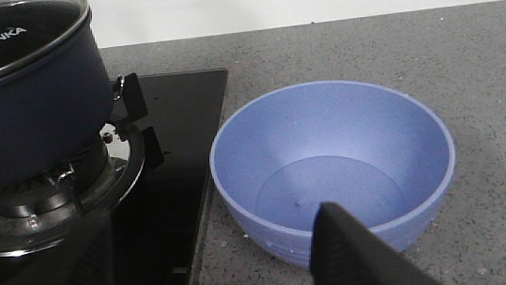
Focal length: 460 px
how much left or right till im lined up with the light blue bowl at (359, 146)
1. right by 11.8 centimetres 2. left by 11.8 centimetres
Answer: 1. right by 11.8 centimetres
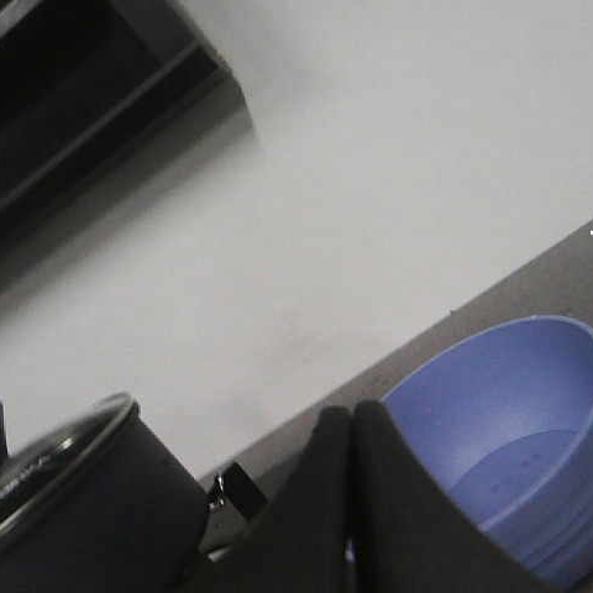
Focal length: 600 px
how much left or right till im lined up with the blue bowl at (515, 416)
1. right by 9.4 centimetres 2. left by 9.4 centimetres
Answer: 1. right by 9.4 centimetres
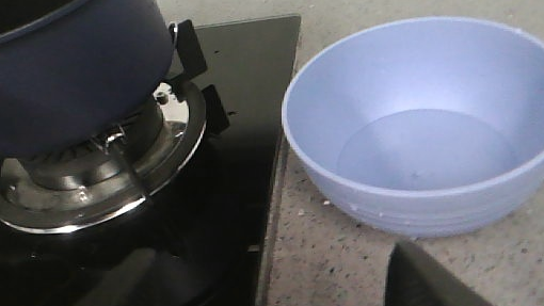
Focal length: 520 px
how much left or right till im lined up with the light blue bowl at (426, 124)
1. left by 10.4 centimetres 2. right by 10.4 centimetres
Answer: 2. right by 10.4 centimetres
